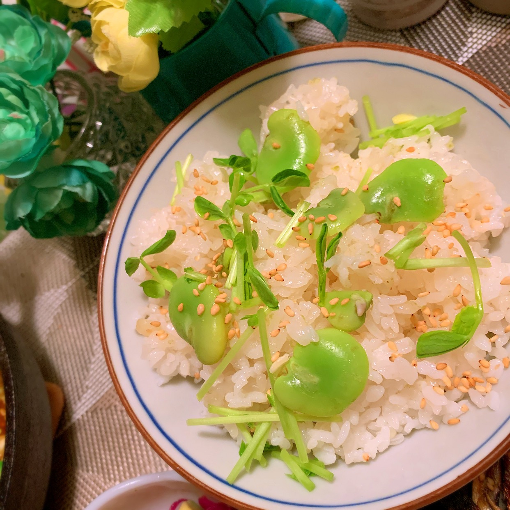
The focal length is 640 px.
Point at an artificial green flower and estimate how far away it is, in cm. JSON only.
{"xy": [62, 199], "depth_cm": 20.9}
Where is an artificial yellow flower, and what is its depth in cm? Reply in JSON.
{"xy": [123, 50], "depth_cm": 18.1}
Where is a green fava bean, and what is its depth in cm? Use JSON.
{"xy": [324, 375], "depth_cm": 16.6}
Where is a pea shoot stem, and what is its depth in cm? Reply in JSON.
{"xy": [279, 407], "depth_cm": 17.3}
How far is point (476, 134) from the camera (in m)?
0.18
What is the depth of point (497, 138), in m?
0.18
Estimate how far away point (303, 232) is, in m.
0.18
